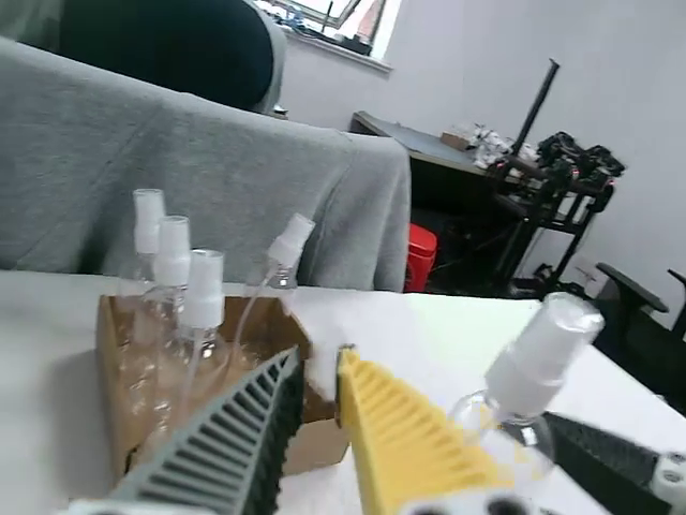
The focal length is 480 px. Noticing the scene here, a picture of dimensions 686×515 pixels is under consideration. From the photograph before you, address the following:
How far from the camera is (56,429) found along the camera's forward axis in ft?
1.04

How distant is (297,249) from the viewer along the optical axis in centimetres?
38.5

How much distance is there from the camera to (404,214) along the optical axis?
0.59 m

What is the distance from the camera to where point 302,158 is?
487mm

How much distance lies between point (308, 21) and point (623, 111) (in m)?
1.79

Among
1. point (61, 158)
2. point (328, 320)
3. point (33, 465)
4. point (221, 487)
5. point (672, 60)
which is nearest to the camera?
point (221, 487)

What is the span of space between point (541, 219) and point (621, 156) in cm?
82.3

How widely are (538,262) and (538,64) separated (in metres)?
1.23

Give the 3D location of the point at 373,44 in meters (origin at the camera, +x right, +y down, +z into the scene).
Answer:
(0.173, -1.240, 2.803)

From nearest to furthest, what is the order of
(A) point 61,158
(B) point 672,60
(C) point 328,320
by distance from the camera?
(A) point 61,158
(C) point 328,320
(B) point 672,60

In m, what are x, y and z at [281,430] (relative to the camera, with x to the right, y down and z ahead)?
(-0.013, 0.036, 0.103)

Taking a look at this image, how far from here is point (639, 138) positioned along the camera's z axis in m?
2.56

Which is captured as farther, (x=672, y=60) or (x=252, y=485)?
(x=672, y=60)

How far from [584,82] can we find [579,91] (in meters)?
0.06

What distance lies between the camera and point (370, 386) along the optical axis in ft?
0.35

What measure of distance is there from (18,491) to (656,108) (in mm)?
2982

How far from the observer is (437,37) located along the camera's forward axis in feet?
9.29

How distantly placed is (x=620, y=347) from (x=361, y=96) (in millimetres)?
2007

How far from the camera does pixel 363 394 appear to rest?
106mm

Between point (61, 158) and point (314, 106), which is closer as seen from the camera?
point (61, 158)

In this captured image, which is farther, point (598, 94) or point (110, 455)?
point (598, 94)

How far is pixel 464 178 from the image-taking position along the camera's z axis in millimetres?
2587

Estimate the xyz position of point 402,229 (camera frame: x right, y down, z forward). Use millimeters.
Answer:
(74, -38, 603)
